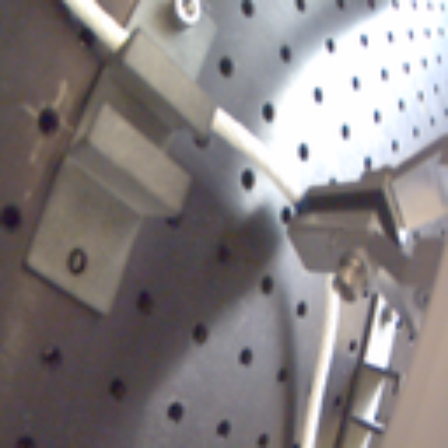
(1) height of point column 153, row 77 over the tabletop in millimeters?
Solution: 27
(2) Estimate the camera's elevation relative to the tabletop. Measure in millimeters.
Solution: 114
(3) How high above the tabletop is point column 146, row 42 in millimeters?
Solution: 28
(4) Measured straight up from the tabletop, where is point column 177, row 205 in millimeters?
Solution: 28
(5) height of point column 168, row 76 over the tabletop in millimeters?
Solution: 27
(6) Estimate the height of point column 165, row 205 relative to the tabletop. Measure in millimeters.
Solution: 27
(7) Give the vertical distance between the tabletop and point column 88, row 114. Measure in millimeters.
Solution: 0
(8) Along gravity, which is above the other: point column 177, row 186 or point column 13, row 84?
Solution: point column 177, row 186
